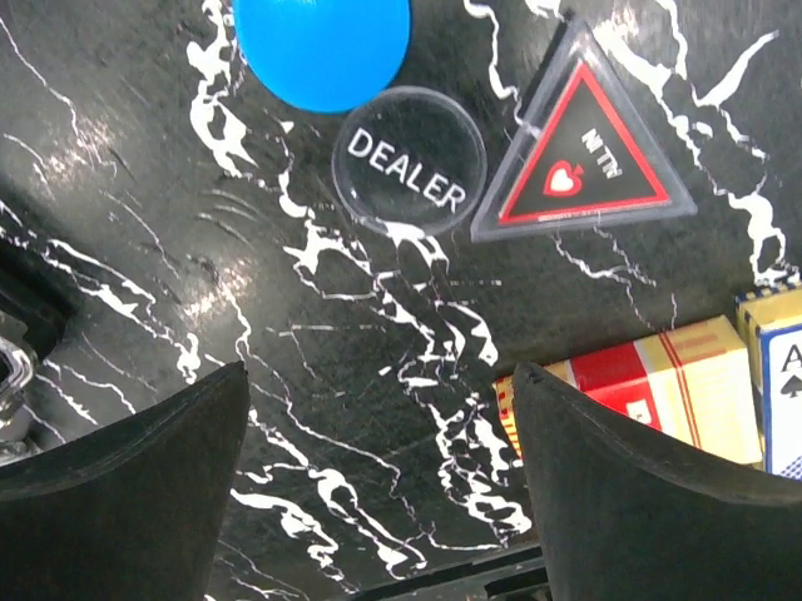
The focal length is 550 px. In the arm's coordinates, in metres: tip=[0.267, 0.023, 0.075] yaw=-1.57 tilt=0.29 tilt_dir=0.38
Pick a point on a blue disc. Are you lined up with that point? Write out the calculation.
Blue disc: at (323, 46)
Spot straight below the gripper: (380, 256)
Offset right in the image ≈ -0.015 m
Offset up in the image ≈ 0.072 m
Image right, in the arm's axes = (cos(yaw), sin(yaw)) = (cos(-1.57), sin(-1.57)) = (0.001, -1.000)
Image up, in the arm's axes = (-sin(yaw), cos(yaw)) = (1.000, 0.001)
Move = offset right × image right + offset up × image up = -0.015 × (0.001, -1.000) + 0.072 × (1.000, 0.001) = (0.072, 0.015) m
New position = tip + move = (0.267, 0.023) + (0.072, 0.015) = (0.339, 0.038) m
Length of the move = √(0.072² + 0.015²) = 0.074 m
Lined up (within 0.02 m)? 0.074 ≥ 0.02, so no
